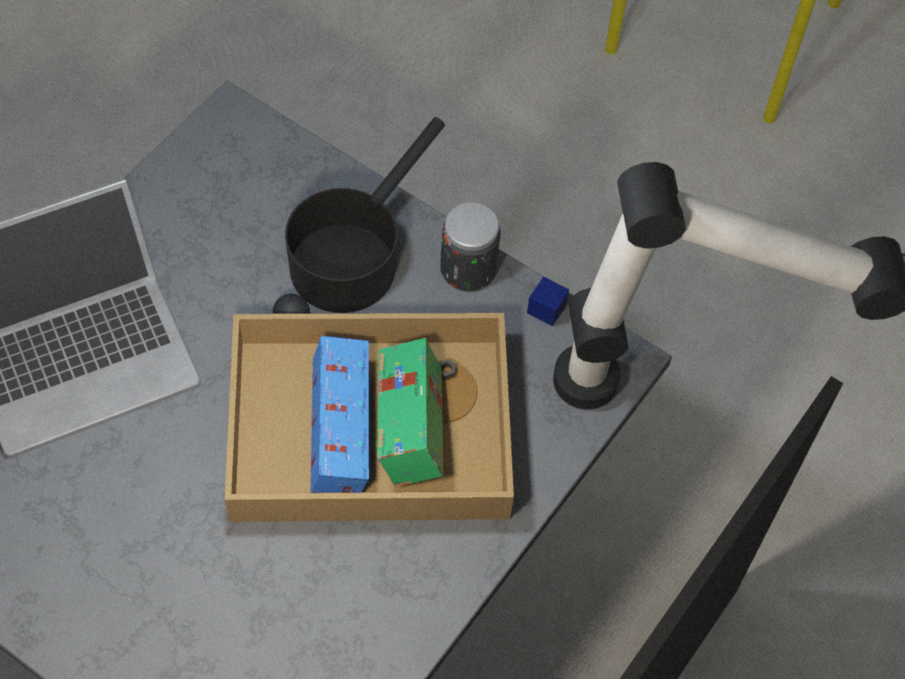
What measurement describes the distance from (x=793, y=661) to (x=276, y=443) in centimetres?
108.1

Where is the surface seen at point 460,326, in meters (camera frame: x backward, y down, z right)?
(-2.403, -0.020, 0.012)

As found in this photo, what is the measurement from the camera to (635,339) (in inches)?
97.02

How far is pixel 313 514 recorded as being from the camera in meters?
2.271

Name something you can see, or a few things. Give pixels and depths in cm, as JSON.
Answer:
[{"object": "block", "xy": [547, 301], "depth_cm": 243.9}, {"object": "pot", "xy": [349, 240], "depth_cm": 253.1}]

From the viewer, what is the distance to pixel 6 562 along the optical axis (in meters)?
2.239

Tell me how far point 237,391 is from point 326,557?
0.280m

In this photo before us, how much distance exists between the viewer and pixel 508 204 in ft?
10.922

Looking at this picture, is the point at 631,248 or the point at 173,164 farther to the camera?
the point at 173,164

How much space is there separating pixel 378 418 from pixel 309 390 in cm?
16.6

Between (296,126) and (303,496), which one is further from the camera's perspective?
(296,126)

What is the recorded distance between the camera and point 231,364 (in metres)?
2.328

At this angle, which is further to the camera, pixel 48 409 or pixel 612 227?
pixel 612 227

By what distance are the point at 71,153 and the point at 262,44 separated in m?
0.487

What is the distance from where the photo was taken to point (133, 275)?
2.451m

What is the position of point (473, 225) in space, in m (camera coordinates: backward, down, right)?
(-2.408, -0.171, 0.031)

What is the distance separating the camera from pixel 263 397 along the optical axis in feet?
7.820

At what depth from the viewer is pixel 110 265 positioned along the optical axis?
2424 mm
